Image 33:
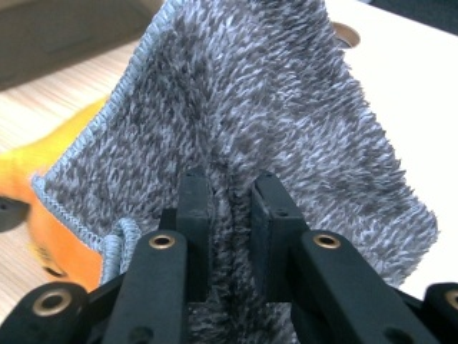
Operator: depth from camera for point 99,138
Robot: The camera is 9.1 cm from point 99,138.
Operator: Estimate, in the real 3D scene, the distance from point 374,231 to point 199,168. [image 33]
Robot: Roughly 8.1 cm.
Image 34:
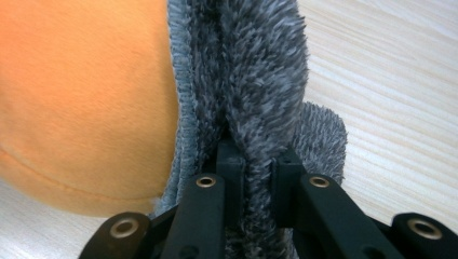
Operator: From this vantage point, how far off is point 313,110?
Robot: Its depth is about 14.6 cm.
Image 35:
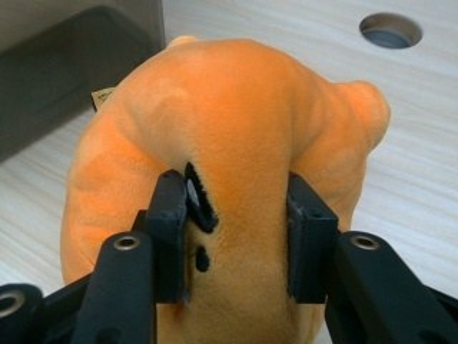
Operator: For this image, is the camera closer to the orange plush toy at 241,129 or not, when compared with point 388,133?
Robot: Yes.
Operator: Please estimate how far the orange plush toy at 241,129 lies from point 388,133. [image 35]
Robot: 18.0 cm or so.
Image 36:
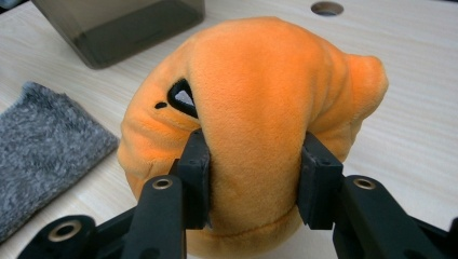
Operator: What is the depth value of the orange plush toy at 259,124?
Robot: The camera is 7.7 cm from the orange plush toy at 259,124.
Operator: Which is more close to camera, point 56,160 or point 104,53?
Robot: The nearer one is point 56,160.
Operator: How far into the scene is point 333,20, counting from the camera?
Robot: Close to 35.0 cm.
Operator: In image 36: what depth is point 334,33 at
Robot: I'd estimate 32.8 cm.
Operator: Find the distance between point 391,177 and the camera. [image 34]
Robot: 17.0 cm.
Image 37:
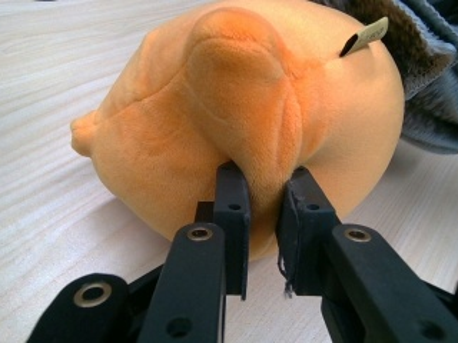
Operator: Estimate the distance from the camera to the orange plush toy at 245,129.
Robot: It's roughly 9.0 cm from the lens.
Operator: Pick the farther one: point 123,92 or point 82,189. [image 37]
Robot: It would be point 82,189.
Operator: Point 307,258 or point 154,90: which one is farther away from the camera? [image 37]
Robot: Point 154,90 is the more distant one.
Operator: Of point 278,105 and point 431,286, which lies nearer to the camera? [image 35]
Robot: Point 278,105 is closer.
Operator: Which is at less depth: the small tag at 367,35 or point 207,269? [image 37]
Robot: Point 207,269 is nearer.
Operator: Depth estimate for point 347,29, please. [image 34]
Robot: About 23.2 cm from the camera.
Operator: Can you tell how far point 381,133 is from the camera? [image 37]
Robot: Point 381,133 sits about 11.4 cm away.
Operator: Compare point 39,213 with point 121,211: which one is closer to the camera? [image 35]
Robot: The nearer one is point 121,211.
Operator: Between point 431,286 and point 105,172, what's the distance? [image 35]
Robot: Around 17.5 cm, point to point.
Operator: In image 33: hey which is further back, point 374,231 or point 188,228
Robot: Point 374,231 is deeper.
